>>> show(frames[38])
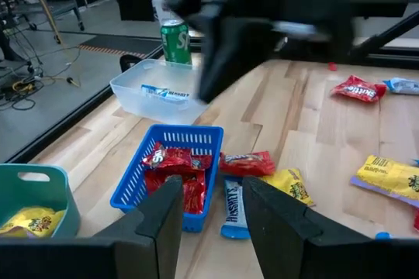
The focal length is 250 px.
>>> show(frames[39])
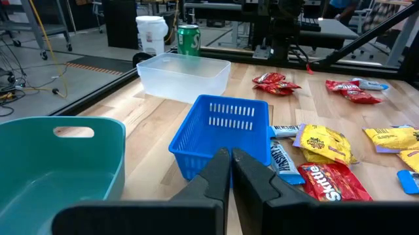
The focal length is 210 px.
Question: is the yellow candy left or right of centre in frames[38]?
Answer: right

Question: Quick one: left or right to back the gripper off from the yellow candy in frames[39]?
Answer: left

